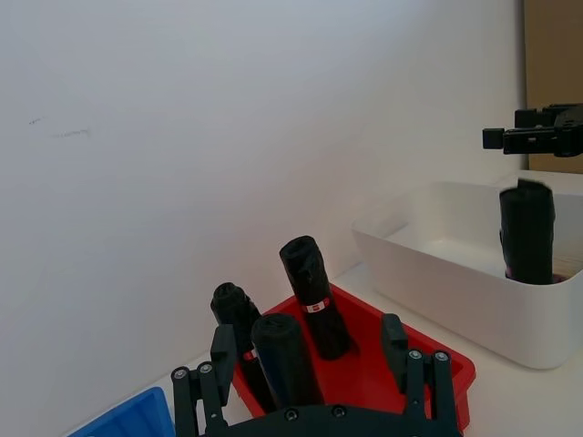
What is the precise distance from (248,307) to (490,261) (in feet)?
1.284

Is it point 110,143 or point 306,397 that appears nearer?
point 306,397

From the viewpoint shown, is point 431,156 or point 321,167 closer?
point 321,167

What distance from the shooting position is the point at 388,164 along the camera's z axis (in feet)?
2.152

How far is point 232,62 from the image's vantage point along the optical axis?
0.488 m

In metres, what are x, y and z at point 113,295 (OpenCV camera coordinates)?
(-0.235, 0.107, 0.467)

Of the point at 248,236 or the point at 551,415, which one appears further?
the point at 248,236

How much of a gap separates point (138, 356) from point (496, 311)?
0.456 metres

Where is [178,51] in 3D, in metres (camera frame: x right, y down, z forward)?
(-0.146, -0.206, 0.452)

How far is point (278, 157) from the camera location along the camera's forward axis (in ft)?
1.793

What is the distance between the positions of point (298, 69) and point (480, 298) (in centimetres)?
39.2

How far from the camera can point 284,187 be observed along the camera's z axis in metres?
0.562

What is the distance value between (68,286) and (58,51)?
0.900 feet

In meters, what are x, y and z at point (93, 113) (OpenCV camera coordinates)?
(-0.236, -0.118, 0.421)

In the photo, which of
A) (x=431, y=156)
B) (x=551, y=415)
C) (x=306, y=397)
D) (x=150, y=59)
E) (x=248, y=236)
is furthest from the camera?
(x=431, y=156)

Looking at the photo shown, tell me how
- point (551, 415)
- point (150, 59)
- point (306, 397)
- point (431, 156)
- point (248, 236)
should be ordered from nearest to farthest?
point (306, 397) → point (551, 415) → point (150, 59) → point (248, 236) → point (431, 156)

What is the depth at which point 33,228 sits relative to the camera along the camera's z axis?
16.21 inches

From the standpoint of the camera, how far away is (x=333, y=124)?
583mm

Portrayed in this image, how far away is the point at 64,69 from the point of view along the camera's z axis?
39.9 cm

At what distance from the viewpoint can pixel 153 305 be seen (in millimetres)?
496

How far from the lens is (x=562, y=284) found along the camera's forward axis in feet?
1.008

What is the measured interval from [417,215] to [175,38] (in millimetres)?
459

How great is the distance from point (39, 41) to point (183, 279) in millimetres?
330
